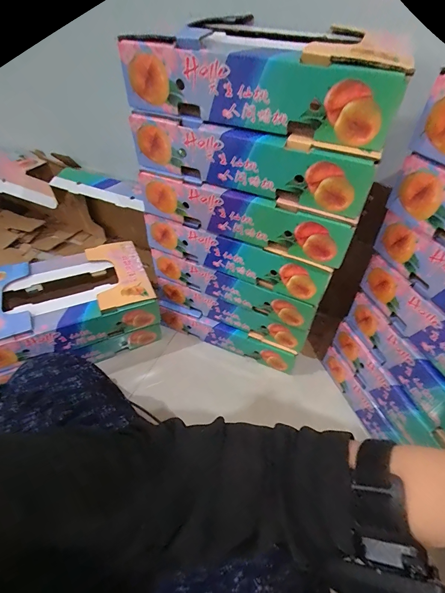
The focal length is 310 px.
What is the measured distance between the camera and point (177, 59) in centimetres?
42.2

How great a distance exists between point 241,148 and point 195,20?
19.3cm

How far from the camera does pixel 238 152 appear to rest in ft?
1.53

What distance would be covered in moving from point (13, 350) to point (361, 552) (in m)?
0.69

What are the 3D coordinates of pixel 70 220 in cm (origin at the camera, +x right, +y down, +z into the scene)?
(-55.4, -27.7, 112.4)

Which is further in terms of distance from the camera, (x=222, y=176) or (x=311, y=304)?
(x=311, y=304)

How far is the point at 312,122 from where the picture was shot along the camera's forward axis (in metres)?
0.42

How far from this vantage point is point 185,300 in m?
0.81

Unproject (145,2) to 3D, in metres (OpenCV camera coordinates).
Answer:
(-0.081, -0.309, 0.324)

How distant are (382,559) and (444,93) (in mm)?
467

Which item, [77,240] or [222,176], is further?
[77,240]

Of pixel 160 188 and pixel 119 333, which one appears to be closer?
pixel 160 188

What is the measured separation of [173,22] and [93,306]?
0.54m

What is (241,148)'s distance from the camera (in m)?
0.46

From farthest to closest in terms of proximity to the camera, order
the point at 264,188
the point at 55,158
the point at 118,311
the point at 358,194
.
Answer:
1. the point at 55,158
2. the point at 118,311
3. the point at 264,188
4. the point at 358,194

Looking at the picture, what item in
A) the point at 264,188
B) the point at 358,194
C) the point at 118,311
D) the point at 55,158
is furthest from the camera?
the point at 55,158

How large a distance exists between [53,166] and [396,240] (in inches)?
44.43

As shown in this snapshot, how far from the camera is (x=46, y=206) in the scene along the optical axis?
3.732 ft

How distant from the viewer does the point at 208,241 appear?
24.48 inches

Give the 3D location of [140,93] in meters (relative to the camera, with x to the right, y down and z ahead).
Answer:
(-0.130, -0.324, 0.493)

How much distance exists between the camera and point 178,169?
0.55 meters

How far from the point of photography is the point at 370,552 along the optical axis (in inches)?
7.51

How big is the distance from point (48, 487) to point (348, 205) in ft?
1.57
